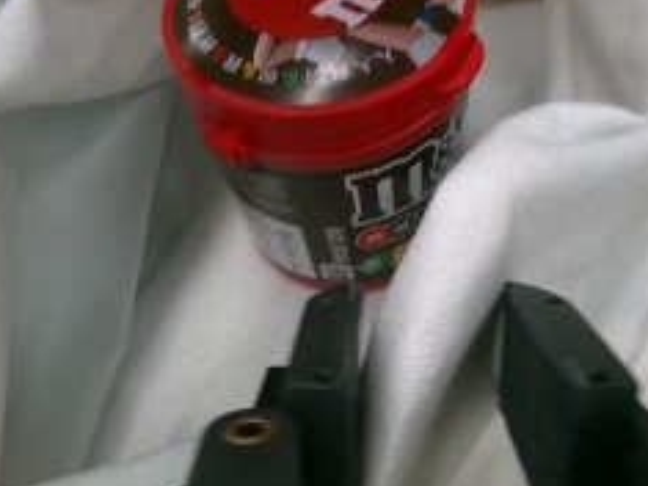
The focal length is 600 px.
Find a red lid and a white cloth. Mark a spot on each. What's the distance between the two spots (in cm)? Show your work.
Red lid: pixel (326, 59), depth ≈ 11.0 cm
White cloth: pixel (42, 310), depth ≈ 14.6 cm
Gap across the image ≈ 8.6 cm
Depth gap = 14.6 − 11.0 = 3.6 cm
Total distance = √(gap across the image² + depth gap²) = √(8.6² + 3.6²) = 9.3 cm
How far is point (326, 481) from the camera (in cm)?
7.6
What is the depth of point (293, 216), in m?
0.138
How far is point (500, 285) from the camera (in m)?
0.096
